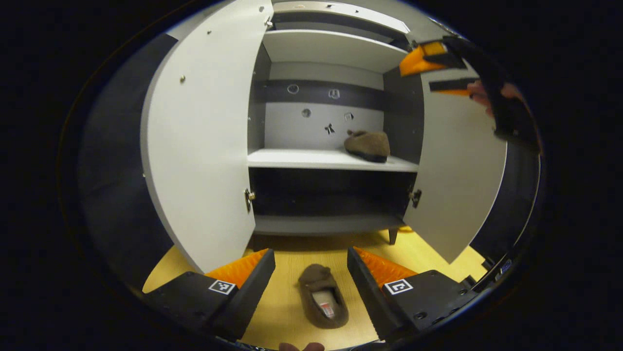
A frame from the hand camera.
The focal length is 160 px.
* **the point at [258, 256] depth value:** 12.4 cm
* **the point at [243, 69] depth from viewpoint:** 21.8 cm
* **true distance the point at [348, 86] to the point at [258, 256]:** 69.2 cm
